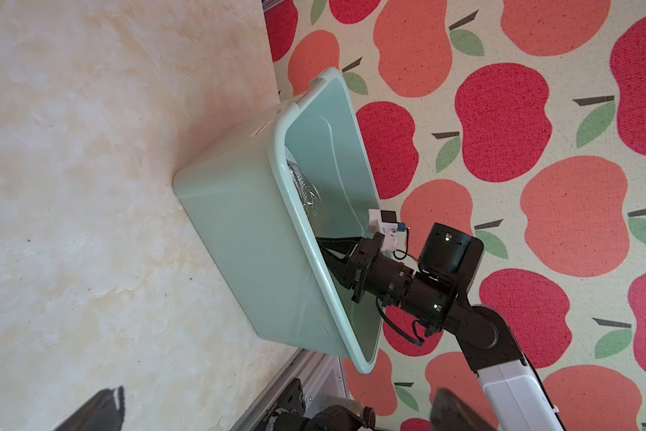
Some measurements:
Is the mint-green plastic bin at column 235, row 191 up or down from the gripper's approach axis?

Down.

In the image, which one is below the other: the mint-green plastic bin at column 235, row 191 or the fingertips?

The fingertips.

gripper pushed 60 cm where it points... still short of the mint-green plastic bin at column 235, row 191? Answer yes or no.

No.

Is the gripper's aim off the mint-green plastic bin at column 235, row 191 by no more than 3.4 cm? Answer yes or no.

No.

